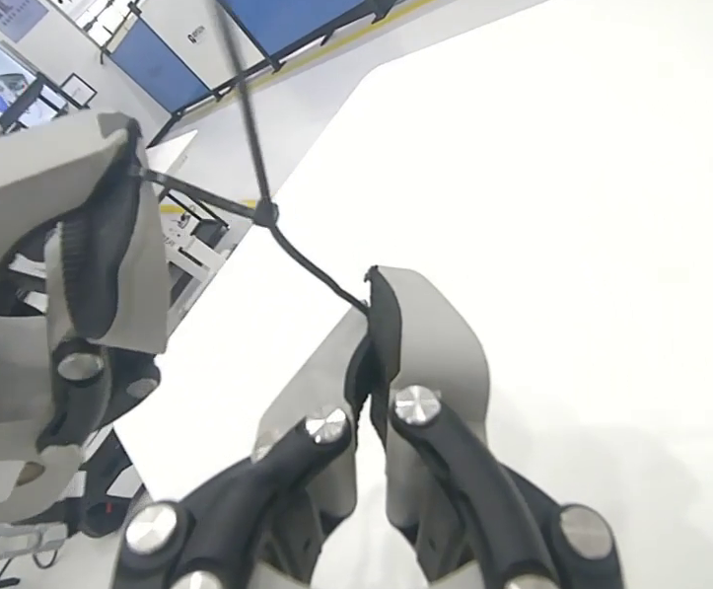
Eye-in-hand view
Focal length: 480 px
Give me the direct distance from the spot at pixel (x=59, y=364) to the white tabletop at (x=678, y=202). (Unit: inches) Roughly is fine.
Roughly 11 inches
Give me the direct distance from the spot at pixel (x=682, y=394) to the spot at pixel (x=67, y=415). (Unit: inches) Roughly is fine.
Roughly 9 inches
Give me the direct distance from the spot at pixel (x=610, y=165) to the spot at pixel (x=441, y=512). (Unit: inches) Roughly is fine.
Roughly 11 inches
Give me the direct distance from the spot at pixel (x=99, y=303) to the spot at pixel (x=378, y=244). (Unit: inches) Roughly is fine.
Roughly 12 inches
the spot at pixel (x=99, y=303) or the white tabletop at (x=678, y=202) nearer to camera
The spot at pixel (x=99, y=303)
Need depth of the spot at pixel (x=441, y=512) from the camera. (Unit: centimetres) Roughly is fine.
Roughly 8 centimetres
